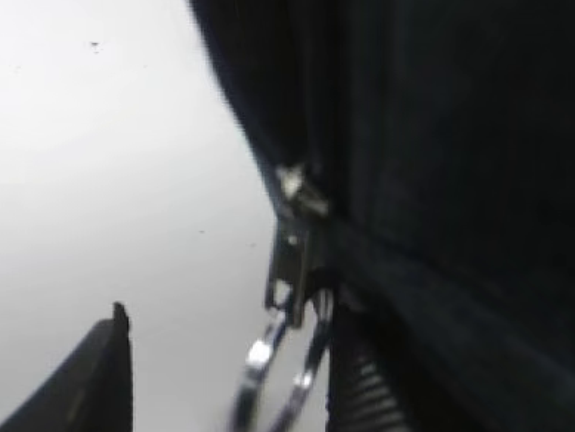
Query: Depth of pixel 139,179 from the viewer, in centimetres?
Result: Estimated at 20.2 cm.
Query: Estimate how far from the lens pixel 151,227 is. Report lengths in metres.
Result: It's 0.192 m away.
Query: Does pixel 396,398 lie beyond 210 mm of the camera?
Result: No
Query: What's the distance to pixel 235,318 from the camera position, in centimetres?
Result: Depth: 17.4 cm.
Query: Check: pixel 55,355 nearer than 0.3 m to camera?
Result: Yes
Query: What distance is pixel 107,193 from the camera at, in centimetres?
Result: It's roughly 20.0 cm from the lens.
